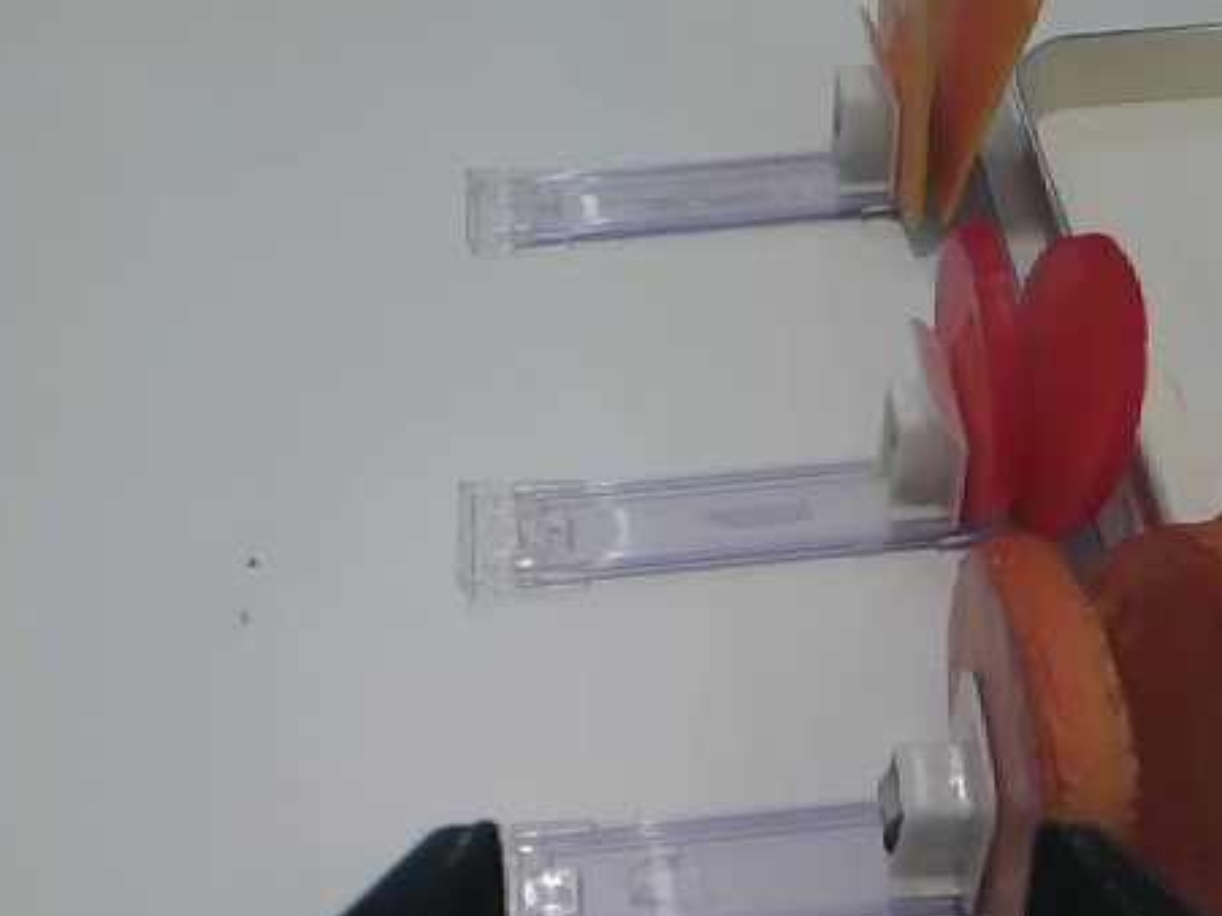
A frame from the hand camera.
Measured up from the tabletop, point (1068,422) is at 5.9 cm.
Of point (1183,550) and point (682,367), point (1183,550) is higher.
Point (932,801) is 4.3 cm above the tabletop.
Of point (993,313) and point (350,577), point (993,313) is higher.
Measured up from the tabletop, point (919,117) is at 4.8 cm.
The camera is 31.4 cm above the tabletop.
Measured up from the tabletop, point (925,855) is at 2.3 cm.
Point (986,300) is 7.9 cm above the tabletop.
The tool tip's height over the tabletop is 20.0 cm.
